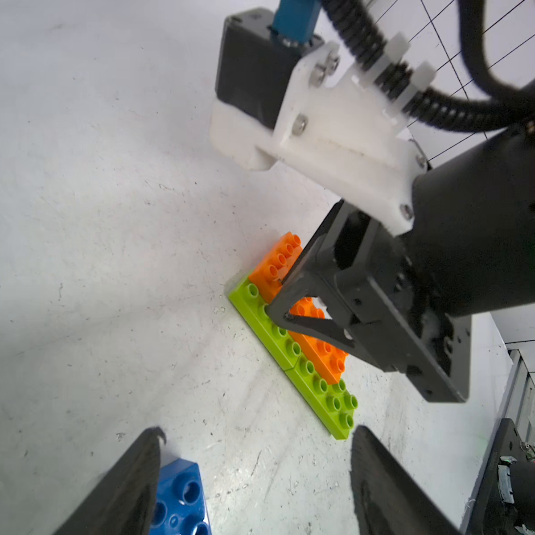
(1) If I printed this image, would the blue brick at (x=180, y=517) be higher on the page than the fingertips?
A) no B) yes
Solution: A
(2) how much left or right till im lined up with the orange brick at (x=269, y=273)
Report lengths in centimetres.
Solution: right 2.0 centimetres
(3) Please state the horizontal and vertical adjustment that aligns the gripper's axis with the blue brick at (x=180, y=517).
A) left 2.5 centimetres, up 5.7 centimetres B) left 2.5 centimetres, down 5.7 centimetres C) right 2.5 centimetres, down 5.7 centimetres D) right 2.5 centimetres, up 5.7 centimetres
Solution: B
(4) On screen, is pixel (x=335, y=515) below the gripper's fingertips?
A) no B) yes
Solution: B
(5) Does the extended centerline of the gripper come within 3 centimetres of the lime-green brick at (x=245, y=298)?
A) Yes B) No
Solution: A
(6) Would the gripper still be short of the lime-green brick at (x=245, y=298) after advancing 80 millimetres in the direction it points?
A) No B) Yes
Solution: B
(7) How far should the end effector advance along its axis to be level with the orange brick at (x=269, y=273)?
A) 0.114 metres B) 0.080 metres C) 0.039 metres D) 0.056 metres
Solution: A
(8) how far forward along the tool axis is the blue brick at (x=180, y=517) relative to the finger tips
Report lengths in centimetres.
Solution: 0.6 centimetres
